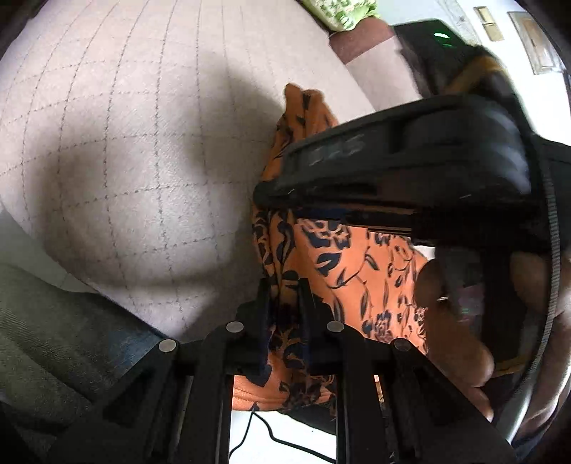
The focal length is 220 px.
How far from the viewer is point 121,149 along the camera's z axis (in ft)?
0.291

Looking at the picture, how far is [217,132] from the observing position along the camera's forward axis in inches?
5.30

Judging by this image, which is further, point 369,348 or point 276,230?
point 276,230

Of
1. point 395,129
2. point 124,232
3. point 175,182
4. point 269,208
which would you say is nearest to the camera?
point 395,129

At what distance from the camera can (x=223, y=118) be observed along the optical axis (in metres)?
0.139

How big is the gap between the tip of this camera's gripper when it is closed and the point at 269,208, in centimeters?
5.2

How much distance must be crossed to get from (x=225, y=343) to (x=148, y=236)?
66mm

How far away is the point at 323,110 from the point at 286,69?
0.108 metres

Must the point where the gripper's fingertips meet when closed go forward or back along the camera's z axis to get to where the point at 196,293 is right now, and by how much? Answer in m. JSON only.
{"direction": "back", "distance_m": 0.021}

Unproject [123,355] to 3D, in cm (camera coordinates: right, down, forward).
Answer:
(-7.7, 5.8, 7.4)

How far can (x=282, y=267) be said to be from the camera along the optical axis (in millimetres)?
125

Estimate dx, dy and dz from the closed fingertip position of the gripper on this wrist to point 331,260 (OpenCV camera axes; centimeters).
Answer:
(3.4, -1.7, 2.0)

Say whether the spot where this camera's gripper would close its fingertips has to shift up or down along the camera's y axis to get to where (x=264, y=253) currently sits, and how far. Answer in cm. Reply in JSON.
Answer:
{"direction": "up", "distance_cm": 2.4}

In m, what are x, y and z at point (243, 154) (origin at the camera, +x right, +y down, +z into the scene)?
(-0.028, -0.058, 0.148)

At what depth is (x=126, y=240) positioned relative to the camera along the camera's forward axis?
0.289 feet

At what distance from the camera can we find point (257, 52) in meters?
0.184

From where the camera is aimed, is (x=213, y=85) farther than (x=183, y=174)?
Yes

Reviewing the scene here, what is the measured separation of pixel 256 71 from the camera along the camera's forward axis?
0.176 meters

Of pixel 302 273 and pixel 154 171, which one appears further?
pixel 302 273

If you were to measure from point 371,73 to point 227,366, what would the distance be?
0.697 metres

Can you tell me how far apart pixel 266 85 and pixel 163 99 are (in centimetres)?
11.3

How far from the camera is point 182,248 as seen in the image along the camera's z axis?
0.109 meters

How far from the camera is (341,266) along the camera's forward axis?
0.158 metres

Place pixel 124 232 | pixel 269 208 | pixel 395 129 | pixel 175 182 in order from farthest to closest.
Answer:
pixel 269 208, pixel 175 182, pixel 124 232, pixel 395 129

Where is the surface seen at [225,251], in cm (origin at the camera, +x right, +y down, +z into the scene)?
(-3.4, 0.9, 12.7)

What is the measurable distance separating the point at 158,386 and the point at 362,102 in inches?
22.16

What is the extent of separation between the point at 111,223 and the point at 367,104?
22.77 inches
